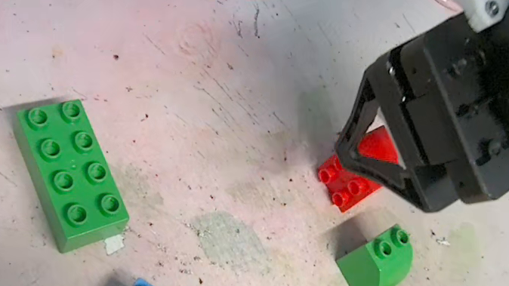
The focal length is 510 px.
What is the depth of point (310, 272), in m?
0.294
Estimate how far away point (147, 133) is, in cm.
28.2
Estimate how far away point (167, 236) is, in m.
0.265
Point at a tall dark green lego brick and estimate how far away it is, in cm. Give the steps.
Pixel: (374, 269)
Edge pixels: (349, 285), (413, 247)
Apparent span = √((413 − 349)² + (285 − 247)²) = 74 px
True span ≈ 4.2 cm
Depth = focal length × true span / apparent span = 510 × 4.2 / 74 = 28.9 cm
